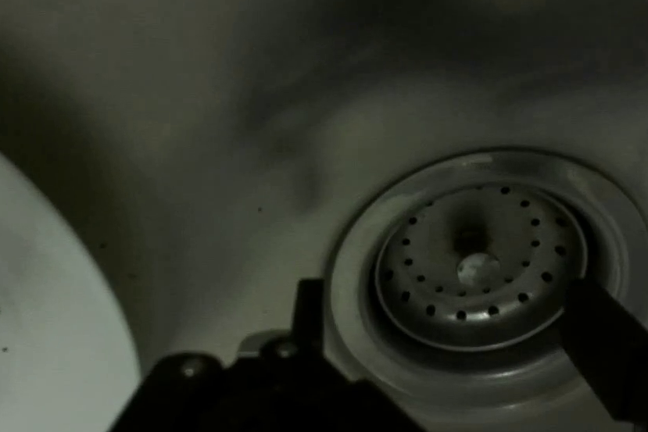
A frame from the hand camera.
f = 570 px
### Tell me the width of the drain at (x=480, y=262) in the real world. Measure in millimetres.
Probably around 74 millimetres.

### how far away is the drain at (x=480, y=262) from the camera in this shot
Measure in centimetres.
Looks like 20.5 centimetres.

